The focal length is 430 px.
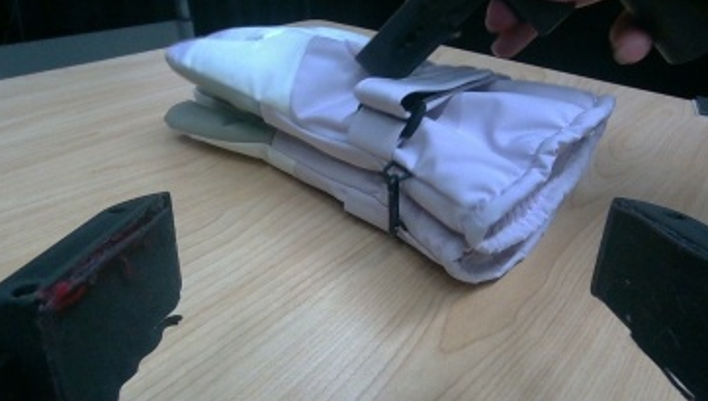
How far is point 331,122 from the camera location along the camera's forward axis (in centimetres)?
19.7

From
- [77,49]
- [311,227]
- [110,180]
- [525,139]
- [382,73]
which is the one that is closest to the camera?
[525,139]

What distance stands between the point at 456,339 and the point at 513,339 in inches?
0.84

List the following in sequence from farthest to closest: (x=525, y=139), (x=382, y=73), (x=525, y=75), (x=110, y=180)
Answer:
1. (x=525, y=75)
2. (x=110, y=180)
3. (x=382, y=73)
4. (x=525, y=139)

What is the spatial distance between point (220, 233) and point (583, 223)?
0.186 m

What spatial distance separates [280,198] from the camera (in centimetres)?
23.7

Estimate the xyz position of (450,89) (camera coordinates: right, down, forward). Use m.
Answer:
(0.041, -0.048, 0.181)

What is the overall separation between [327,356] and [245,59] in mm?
161

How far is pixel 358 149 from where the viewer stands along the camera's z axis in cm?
18.9

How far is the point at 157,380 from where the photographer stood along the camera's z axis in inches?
5.63

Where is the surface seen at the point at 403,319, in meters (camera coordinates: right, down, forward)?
(0.019, 0.047, 0.167)

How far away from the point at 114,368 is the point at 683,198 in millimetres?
286

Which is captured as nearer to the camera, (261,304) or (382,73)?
(261,304)

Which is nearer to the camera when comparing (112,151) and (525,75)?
(112,151)

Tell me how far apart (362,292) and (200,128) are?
158 millimetres

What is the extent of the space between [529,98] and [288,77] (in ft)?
0.371

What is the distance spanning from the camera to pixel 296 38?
0.738 feet

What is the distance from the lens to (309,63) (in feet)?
0.689

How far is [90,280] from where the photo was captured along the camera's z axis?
0.060 metres

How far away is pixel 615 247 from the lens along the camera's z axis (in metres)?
0.086

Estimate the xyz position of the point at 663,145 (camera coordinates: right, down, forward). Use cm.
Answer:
(21.5, -3.8, 29.6)

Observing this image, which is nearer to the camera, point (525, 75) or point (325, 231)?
point (325, 231)

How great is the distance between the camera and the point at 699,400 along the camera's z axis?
7.0 cm
